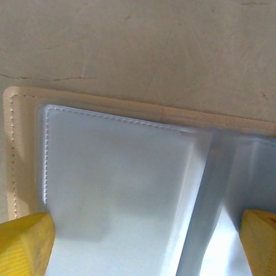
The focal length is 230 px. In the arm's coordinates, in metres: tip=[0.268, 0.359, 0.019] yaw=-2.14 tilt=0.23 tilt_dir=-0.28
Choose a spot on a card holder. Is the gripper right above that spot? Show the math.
Card holder: pixel (117, 172)
Where the gripper would land: (147, 223)
Error right in the picture ≈ -0.010 m
Error up in the picture ≈ 0.022 m
Picture right, in the arm's axes = (cos(yaw), sin(yaw)) = (cos(-2.14), sin(-2.14)) = (-0.539, -0.842)
Picture up, in the arm's axes = (-sin(yaw), cos(yaw)) = (0.842, -0.539)
Move = error right × picture right + error up × picture up = -0.010 × (-0.539, -0.842) + 0.022 × (0.842, -0.539) = (0.024, -0.003) m
New position = tip + move = (0.268, 0.359) + (0.024, -0.003) = (0.292, 0.356) m
Length of the move = √(0.024² + (-0.003)²) = 0.024 m
Lined up (within 0.02 m)? 0.024 ≥ 0.02, so no
